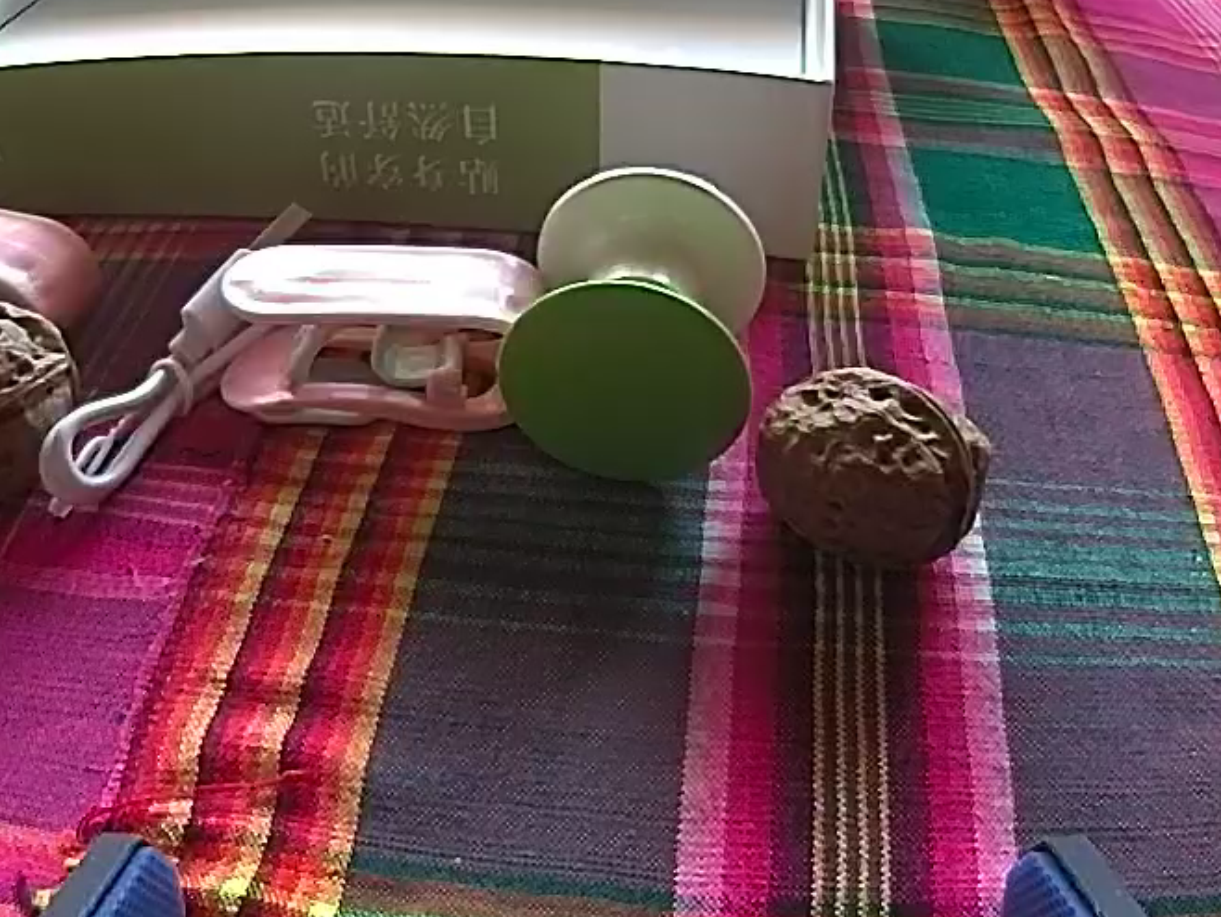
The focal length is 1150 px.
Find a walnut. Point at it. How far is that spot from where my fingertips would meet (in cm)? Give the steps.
Where the fingertips would meet: pixel (589, 861), depth: about 12.9 cm
Walnut: pixel (871, 468), depth: about 13.4 cm
Ahead = object depth - fingertip depth = 13.4 - 12.9 = 0.5 cm
Right of the fingertips: about 3.4 cm
Down from the fingertips: about -4.6 cm
Distance = sqrt(ahead^2 + right^2 + down^2) = sqrt(0.5^2 + 3.4^2 + (-4.6)^2) = 5.7 cm
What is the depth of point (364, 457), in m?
0.166
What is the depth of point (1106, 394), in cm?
17.4
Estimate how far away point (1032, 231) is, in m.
0.206
